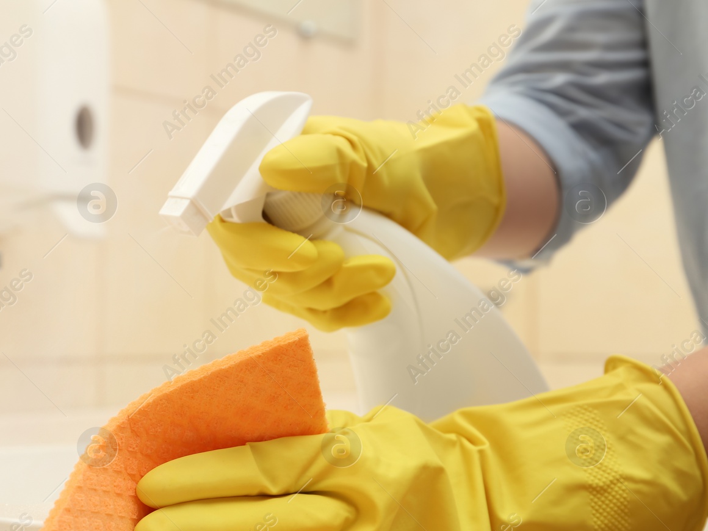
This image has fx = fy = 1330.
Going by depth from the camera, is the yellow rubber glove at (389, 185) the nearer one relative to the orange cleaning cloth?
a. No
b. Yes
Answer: a
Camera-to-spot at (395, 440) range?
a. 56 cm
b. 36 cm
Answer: a
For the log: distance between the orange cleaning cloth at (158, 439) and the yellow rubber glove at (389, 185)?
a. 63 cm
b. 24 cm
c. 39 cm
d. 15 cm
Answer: b
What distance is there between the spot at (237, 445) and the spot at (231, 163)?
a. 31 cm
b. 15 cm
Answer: b
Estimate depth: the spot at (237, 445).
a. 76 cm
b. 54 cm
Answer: b
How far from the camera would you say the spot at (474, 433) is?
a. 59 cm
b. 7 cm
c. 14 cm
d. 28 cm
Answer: a
